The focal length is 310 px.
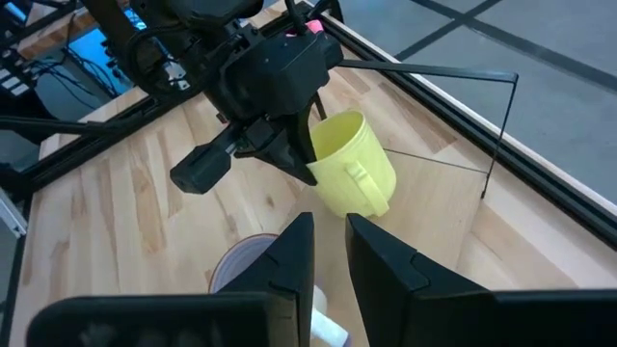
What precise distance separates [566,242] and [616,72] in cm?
159.6

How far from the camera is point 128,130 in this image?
687 millimetres

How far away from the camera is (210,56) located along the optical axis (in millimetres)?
224

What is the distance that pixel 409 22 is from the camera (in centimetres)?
202.7

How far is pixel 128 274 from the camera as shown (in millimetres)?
476

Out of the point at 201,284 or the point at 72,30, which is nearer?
the point at 201,284

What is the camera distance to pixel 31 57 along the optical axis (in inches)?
54.73

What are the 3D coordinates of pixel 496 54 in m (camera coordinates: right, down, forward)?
(1.002, -0.621, 1.636)

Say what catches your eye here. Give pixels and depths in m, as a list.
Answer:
- yellow mug [352, 173]: 0.286 m

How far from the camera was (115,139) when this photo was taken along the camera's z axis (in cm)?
68.7

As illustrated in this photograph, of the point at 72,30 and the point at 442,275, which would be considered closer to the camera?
the point at 442,275

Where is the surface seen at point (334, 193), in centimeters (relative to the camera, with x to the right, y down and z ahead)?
(2.7, 2.0, 30.7)

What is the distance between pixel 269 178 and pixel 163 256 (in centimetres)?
19.9

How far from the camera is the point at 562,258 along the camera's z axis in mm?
311

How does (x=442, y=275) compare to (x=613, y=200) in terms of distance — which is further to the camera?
(x=613, y=200)

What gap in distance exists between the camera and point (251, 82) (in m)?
0.228

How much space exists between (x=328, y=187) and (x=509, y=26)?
198.7cm

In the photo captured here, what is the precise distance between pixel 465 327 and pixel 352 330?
0.290 metres
